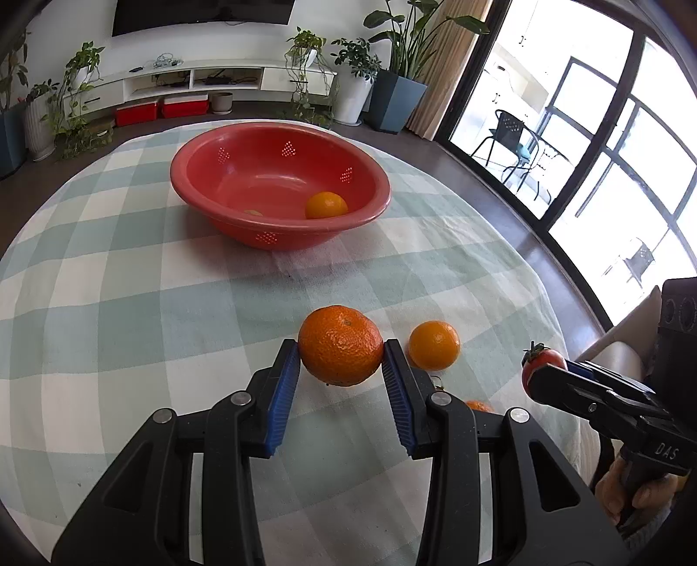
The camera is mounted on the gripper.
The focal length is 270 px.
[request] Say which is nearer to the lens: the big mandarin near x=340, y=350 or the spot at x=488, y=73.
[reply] The big mandarin near x=340, y=350.
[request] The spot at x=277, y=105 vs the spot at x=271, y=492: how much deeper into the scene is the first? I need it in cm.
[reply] Approx. 174.4 cm.
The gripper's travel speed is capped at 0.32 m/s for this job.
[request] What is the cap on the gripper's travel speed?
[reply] 0.32 m/s
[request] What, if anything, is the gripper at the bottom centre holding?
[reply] It is holding an orange citrus fruit, like a mandarin, between its two jaws.
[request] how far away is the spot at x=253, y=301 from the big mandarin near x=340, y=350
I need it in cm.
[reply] Approx. 9.9 cm.
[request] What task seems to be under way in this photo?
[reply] Grippers are picking up fruit from the table, probably to put it in the red basin.
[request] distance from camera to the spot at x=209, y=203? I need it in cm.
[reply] Approx. 15.4 cm.
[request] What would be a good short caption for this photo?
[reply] Grippers collecting fruit on a checked tablecloth
